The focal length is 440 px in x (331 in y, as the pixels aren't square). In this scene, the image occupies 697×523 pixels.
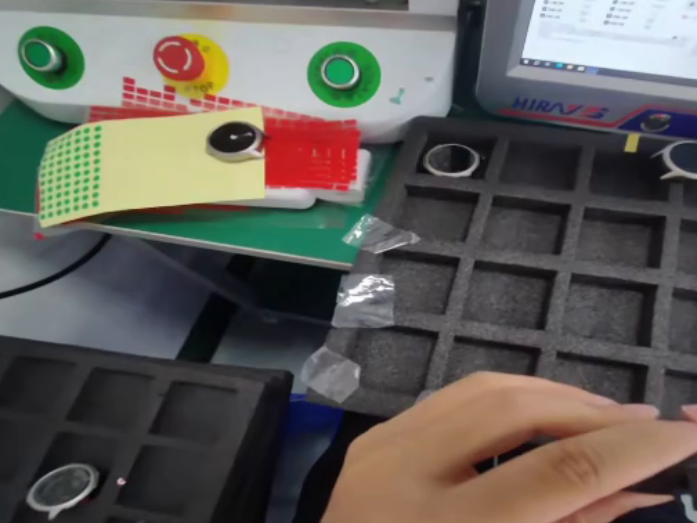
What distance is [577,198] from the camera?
0.31m

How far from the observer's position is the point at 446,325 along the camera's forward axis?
277mm

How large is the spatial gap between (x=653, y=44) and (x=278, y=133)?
283 millimetres

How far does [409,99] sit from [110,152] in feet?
0.82

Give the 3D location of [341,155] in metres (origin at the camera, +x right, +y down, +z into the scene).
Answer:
(-0.002, -0.109, 0.381)

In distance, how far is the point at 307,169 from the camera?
0.38m

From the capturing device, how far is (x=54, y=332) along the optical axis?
685 millimetres

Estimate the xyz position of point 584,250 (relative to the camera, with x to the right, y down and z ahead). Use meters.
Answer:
(0.175, -0.011, 0.309)

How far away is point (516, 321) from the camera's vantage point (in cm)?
29.0

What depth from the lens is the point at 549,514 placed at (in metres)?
0.08

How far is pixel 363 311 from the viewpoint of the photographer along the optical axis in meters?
0.29

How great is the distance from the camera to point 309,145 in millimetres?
390

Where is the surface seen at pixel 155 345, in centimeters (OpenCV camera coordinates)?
(-34.3, 21.0, 85.0)

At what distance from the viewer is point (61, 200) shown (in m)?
0.43
